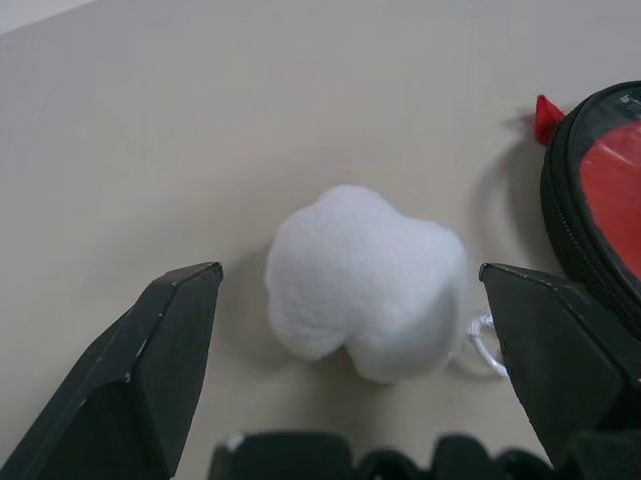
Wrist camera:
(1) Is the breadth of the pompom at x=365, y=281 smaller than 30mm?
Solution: no
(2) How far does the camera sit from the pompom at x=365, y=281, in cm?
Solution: about 10.2cm
